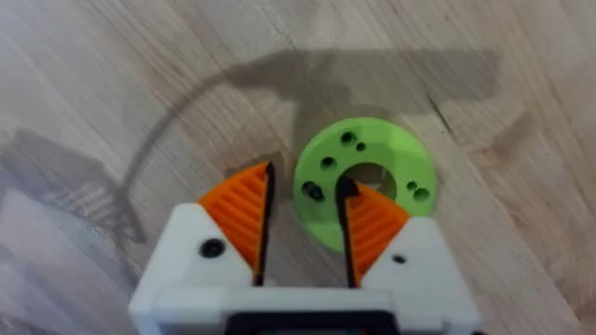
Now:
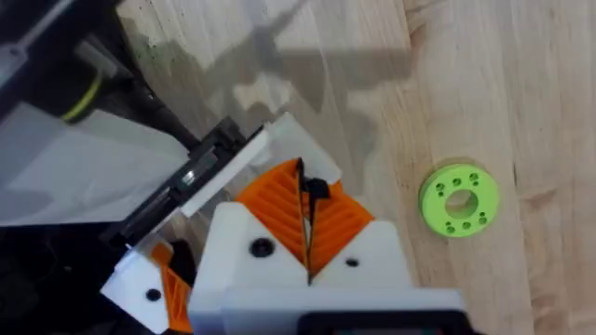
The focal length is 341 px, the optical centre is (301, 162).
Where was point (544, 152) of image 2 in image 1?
[473, 54]
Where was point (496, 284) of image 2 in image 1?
[498, 302]
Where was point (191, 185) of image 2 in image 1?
moved
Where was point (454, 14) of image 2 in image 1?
out of view
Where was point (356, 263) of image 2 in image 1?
on the gripper
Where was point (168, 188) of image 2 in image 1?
moved
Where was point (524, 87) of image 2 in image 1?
out of view
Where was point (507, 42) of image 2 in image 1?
out of view
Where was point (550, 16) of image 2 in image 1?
out of view
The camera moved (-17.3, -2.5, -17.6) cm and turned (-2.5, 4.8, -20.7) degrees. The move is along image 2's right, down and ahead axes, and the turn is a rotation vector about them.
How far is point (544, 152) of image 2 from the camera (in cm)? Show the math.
In image 1: (473, 54)
Lens distortion: small
Corrected for the turn = (473, 54) rotated by (2.5, -4.8, 20.7) degrees = (469, 104)
Parallax in x = 469 - 544 = -75 px
Pixels from centre = 469 - 301 = 168 px
Depth = (focal length × move right - pixels from centre × move ahead) / parallax = (341 × (-17.3) - 168 × (-17.6)) / (-75) = (-5899.3 - (-2956.8)) / (-75) = -2942.5 / (-75) = 39.2 cm
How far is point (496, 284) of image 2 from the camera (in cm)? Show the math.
In image 1: (498, 302)
Lens distortion: small
Corrected for the turn = (498, 302) rotated by (2.5, -4.8, 20.7) degrees = (404, 332)
Parallax in x = 404 - 496 = -92 px
Pixels from centre = 404 - 301 = 103 px
Depth = (focal length × move right - pixels from centre × move ahead) / parallax = (341 × (-17.3) - 103 × (-17.6)) / (-92) = (-5899.3 - (-1812.8)) / (-92) = -4086.5 / (-92) = 44.4 cm
